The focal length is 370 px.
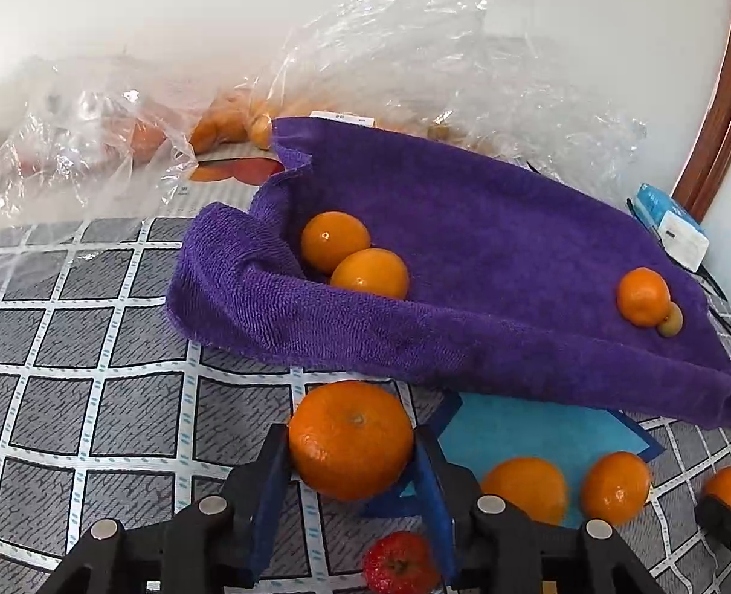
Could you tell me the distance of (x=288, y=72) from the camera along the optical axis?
294mm

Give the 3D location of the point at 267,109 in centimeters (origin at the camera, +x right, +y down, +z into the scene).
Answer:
(-8.4, -17.0, 29.5)

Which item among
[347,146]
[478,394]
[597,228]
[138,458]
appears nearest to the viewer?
[138,458]

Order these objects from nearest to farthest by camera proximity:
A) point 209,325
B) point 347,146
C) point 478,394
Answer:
1. point 209,325
2. point 478,394
3. point 347,146

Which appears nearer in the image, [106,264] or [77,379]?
[77,379]

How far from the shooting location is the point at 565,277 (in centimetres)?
23.6

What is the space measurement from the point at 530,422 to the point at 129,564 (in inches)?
6.20

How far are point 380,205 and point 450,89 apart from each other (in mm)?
199

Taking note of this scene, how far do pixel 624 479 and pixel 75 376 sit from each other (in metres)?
0.224

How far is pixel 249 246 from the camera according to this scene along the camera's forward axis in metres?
0.129

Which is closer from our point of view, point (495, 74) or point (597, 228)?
point (597, 228)

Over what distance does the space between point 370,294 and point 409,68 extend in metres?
0.304

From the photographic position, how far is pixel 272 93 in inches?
11.57

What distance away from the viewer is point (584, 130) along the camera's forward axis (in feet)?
1.120

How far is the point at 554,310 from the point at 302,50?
1.008 feet

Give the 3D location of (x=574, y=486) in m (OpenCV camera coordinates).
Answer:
(0.092, 0.079, 0.127)

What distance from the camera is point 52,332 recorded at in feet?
0.411

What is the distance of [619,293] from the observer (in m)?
0.219

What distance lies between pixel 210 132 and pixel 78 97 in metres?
0.126

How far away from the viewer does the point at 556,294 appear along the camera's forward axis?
21.6 centimetres

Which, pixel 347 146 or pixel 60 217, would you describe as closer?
pixel 60 217

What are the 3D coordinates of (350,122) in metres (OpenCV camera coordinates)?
(-0.012, -0.152, 0.298)

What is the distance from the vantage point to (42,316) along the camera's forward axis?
0.129m
